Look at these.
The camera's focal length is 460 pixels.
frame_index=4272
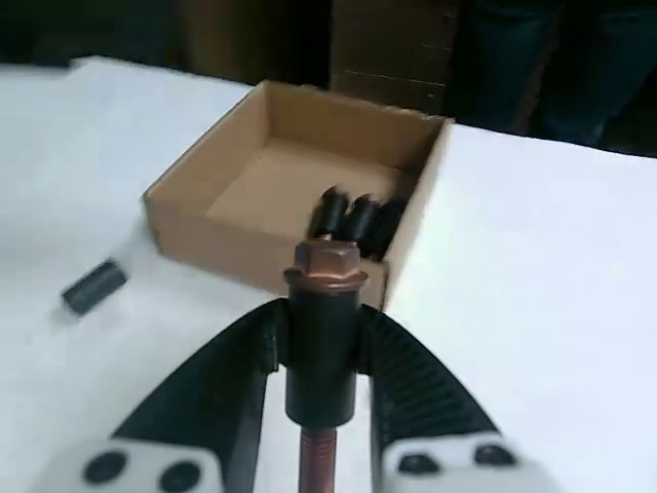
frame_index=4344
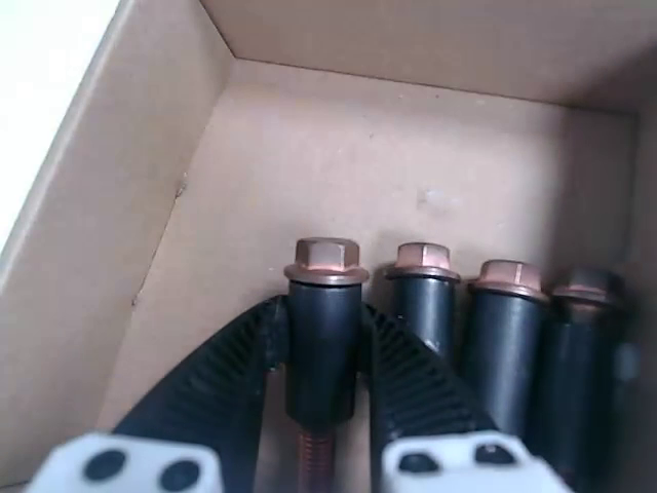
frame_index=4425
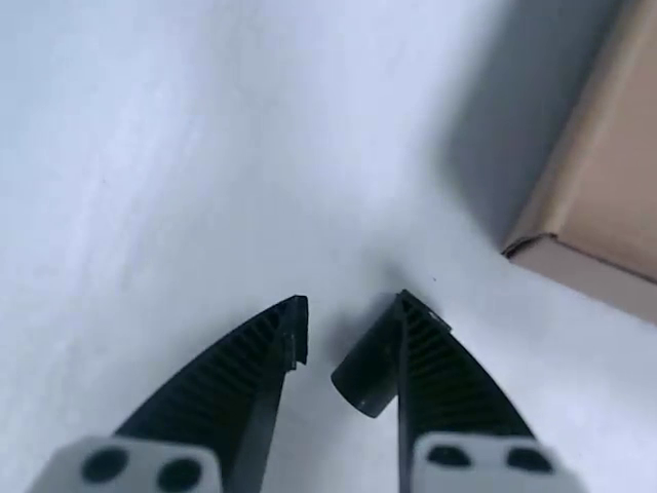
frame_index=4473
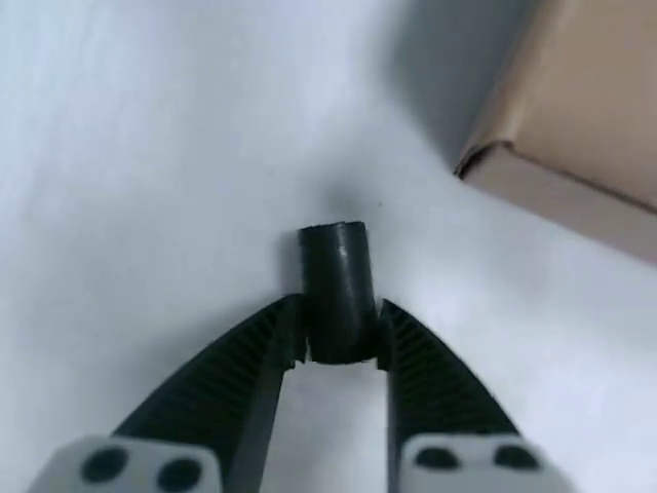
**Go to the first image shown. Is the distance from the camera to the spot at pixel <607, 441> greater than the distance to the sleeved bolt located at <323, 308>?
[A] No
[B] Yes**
[B] Yes

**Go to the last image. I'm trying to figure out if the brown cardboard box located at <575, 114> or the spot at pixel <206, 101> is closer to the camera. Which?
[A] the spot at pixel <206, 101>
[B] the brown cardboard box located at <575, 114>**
[B] the brown cardboard box located at <575, 114>

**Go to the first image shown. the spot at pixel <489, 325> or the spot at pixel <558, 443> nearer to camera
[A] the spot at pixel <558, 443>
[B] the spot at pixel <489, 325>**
[A] the spot at pixel <558, 443>

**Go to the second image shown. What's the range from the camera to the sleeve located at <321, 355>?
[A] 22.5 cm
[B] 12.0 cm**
[B] 12.0 cm

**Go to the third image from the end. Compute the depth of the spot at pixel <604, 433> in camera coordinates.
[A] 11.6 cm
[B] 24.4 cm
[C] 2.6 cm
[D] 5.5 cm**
[A] 11.6 cm

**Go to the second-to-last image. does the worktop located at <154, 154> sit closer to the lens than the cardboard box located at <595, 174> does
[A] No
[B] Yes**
[A] No

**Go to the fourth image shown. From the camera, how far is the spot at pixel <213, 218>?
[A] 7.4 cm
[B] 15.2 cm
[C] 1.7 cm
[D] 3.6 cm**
[B] 15.2 cm

